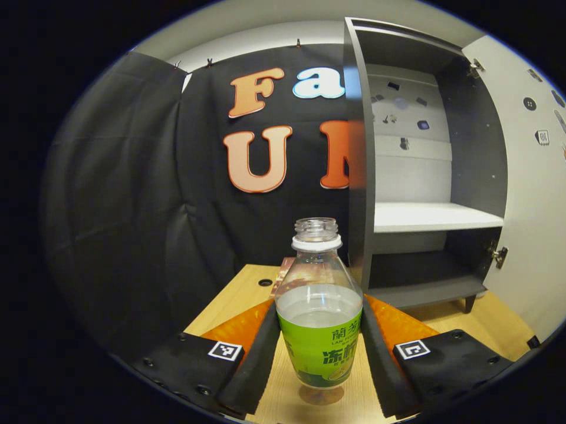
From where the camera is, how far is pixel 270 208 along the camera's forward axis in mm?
815

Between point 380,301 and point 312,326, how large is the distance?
0.06 m

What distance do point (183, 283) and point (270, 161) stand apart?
76.8 cm

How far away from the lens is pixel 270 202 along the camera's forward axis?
0.81 m

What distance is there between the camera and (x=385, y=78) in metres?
0.44

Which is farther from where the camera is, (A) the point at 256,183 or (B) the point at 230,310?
(A) the point at 256,183

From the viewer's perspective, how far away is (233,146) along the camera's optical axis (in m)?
0.81

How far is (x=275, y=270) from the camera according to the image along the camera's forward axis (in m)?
0.77

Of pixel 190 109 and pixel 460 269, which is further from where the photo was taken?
pixel 190 109

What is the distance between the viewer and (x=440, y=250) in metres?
0.46

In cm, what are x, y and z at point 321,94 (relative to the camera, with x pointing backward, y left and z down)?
(-66.1, -13.8, -58.6)

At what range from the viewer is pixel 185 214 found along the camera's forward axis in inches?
33.61

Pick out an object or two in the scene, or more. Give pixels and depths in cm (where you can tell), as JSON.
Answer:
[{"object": "table", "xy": [237, 300], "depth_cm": 56.8}, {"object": "clear bottle", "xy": [319, 318]}, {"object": "grey cabinet", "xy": [414, 176], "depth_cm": 48.5}, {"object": "small round brown coaster", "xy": [321, 396]}]

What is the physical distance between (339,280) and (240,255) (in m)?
0.87

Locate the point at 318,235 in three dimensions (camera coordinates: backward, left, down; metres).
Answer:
(-0.115, -0.022, 0.017)

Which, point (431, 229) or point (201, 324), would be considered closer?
point (431, 229)

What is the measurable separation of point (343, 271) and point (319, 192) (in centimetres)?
64.3

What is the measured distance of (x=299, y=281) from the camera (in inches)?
4.47
